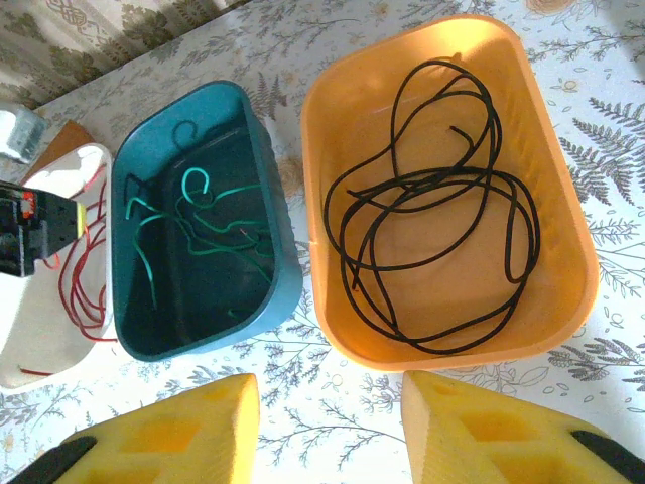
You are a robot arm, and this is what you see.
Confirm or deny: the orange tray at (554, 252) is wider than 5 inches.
yes

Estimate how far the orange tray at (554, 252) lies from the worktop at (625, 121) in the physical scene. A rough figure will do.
around 5 inches

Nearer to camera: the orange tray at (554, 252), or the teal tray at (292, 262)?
the orange tray

